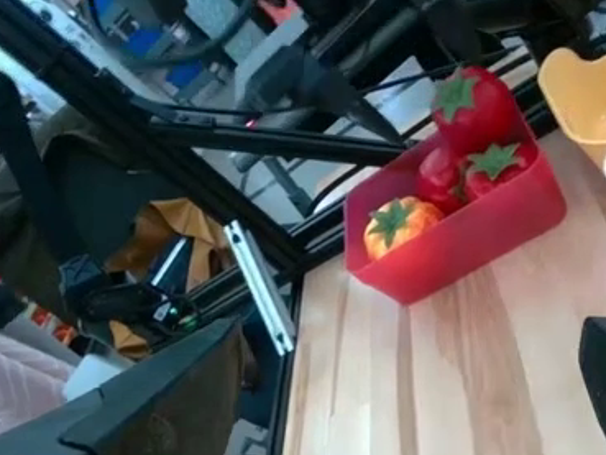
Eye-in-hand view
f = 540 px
[request] Would taping a card over the left half of the image leave the red tomato near [439, 183] mostly uncovered?
[reply] Yes
[request] Suppose the gripper grabbed at its current spot and missed the red pepper near [496, 166]; from the camera's view, was the red pepper near [496, 166] to the right or left of the miss?
[reply] Right
